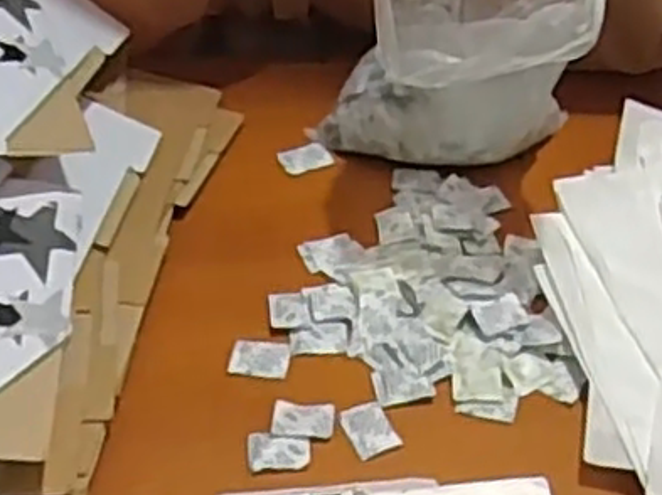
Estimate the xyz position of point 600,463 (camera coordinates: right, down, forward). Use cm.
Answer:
(17.3, 13.9, 67.3)

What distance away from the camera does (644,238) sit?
79.7 centimetres

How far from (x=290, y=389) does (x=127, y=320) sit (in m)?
0.123

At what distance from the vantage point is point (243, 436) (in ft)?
2.300

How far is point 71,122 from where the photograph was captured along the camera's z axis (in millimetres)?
742

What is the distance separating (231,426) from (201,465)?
34 millimetres

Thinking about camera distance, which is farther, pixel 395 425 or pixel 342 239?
pixel 342 239

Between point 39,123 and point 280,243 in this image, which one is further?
point 280,243

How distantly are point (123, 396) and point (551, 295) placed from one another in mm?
305

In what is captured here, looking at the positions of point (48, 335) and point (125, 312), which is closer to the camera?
point (48, 335)

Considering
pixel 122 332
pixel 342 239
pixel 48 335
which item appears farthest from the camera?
pixel 342 239

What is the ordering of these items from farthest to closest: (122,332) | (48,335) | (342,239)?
(342,239) → (122,332) → (48,335)

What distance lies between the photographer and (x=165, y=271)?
795 millimetres

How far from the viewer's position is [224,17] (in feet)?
3.416

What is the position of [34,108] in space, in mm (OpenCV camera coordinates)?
(-201, -95, 740)

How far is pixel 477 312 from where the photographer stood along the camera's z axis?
29.93 inches

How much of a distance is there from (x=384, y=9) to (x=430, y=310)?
8.53 inches

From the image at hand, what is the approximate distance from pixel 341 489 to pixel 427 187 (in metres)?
0.298

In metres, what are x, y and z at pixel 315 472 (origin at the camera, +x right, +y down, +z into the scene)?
(-0.009, 0.143, 0.686)

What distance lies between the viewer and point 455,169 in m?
0.895

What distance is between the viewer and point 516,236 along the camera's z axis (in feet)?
2.734

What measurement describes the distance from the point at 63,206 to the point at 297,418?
0.214m

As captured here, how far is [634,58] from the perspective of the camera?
3.105 feet
